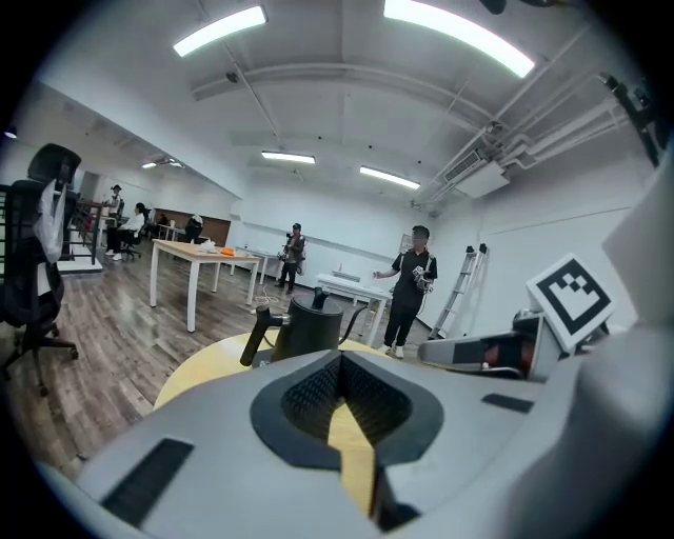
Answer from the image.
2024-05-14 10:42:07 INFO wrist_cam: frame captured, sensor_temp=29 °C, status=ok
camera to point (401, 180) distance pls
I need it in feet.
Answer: 9.1 feet
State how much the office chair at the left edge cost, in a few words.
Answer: Can't tell from the photo
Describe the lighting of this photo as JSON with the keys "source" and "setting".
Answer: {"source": "ceiling lights", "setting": "indoor"}
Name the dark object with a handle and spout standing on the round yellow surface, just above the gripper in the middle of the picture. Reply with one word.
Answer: Kettle
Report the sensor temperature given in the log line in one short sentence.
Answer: The logged sensor temperature is 29 °C.
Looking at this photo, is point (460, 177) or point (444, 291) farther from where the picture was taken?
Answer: Point (444, 291)
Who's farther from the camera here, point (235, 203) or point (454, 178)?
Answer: Point (235, 203)
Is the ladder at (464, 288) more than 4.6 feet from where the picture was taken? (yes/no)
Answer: Yes
